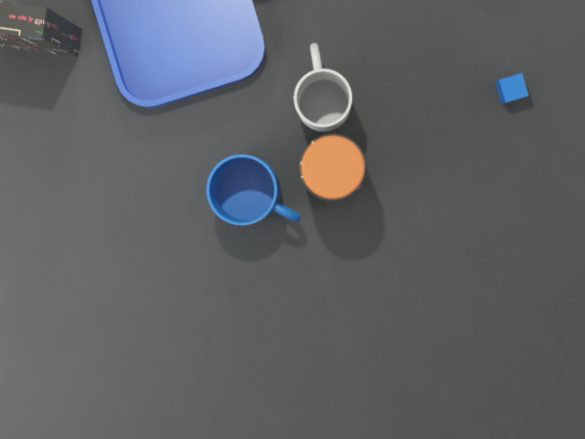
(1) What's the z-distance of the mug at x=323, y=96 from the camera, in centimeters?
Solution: Around 126 cm
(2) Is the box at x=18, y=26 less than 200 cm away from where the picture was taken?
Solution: Yes
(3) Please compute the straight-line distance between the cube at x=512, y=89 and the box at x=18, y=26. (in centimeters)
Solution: Around 59 cm
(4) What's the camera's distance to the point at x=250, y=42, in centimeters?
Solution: Around 126 cm
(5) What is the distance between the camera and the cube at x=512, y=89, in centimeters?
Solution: Around 123 cm
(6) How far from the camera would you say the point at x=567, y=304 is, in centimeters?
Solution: Around 126 cm
